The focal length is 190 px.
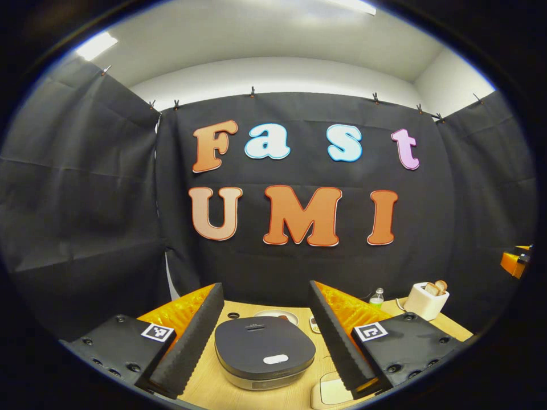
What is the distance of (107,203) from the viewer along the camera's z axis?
587 millimetres

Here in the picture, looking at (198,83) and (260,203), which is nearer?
(260,203)

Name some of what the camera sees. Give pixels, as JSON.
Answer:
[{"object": "worktop", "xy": [217, 390]}, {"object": "pale button", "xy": [275, 359]}]

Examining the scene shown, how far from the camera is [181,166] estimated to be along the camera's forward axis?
986 mm

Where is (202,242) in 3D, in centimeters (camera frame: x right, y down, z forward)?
(-39.7, 24.2, 94.6)

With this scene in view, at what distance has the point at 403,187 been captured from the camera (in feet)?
2.619

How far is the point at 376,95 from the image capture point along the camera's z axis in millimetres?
901

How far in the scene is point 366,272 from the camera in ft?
2.631

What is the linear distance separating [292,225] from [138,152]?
0.999 meters

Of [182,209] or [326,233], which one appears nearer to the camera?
[326,233]

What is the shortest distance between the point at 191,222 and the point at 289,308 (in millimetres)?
785

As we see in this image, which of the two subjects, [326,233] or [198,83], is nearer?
[326,233]

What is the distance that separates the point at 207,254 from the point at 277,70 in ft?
4.720

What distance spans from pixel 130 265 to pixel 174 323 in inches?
36.51

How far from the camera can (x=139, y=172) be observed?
83.3 cm

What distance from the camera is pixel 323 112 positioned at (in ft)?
2.880

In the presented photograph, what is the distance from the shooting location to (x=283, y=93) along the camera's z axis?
35.95 inches

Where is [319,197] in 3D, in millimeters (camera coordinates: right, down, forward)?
(222, -39, 847)
